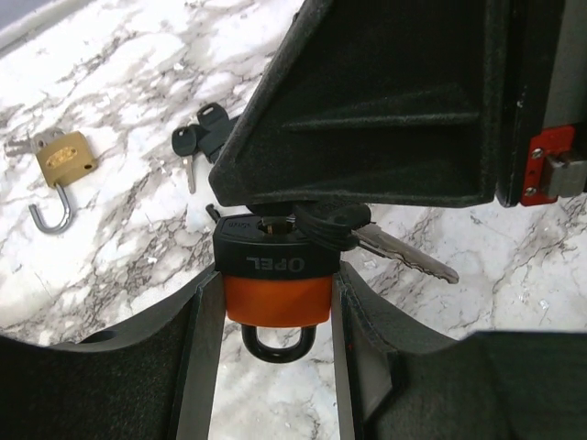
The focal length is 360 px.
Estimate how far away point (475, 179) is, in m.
0.085
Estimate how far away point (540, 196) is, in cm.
7.9
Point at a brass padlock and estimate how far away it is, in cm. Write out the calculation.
Position in the image: (66, 159)
Edges: (42, 171), (89, 148)
Size in the image = sqrt((89 - 42)^2 + (171 - 148)^2) = 52 px
Real size ≈ 5.0 cm
Distance = focal length * real size / size in the image = 360 * 5.0 / 52 = 34.6 cm
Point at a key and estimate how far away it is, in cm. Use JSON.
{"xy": [184, 137], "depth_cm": 33.5}
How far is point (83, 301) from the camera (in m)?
0.315
